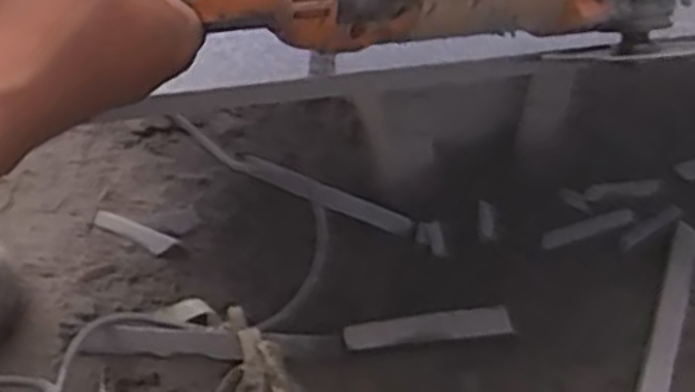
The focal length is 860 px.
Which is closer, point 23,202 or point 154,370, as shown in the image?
point 154,370

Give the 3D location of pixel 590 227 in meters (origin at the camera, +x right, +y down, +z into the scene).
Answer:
(0.194, 0.025, 0.691)

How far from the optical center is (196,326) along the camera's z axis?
0.632 meters

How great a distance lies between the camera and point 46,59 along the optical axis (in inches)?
12.36

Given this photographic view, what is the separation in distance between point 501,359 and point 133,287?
0.281m

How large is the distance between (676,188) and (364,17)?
40.2cm

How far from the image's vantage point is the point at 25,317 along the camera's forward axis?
0.638 m

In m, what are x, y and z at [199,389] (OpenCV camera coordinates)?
(-0.105, 0.137, 0.604)

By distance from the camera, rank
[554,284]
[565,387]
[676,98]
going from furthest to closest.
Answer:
[676,98] → [554,284] → [565,387]

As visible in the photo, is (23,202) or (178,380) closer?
(178,380)

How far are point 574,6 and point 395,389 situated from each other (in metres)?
0.294

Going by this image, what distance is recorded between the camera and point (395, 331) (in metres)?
0.629

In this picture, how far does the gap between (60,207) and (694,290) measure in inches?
19.99

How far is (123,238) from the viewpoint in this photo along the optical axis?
2.251 ft

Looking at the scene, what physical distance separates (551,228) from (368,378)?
196mm

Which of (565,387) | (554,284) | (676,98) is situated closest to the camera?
(565,387)

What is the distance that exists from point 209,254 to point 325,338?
0.126 m

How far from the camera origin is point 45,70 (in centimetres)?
31.3

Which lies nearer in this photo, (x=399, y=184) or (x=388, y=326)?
(x=388, y=326)

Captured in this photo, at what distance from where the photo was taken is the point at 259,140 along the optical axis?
0.763m

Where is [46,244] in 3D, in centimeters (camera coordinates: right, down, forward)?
(-24.3, 3.9, 69.1)

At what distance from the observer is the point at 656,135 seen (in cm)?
82.3

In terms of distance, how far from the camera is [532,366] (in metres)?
0.610
